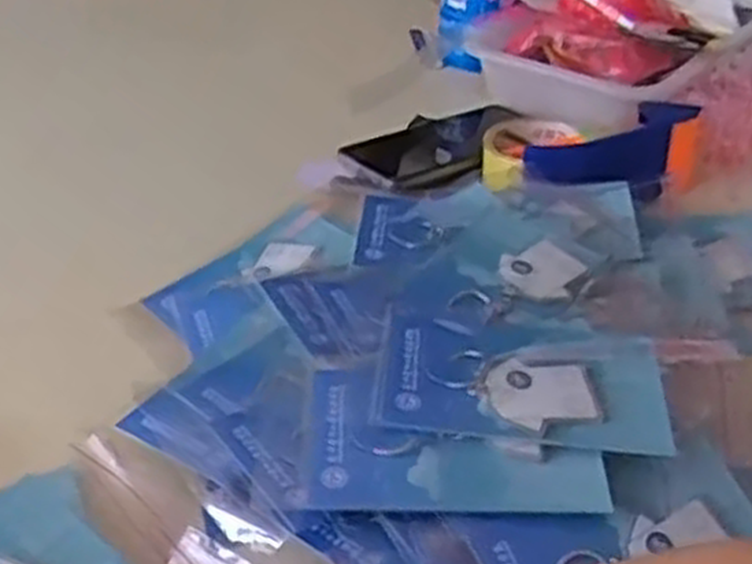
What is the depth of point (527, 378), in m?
0.475
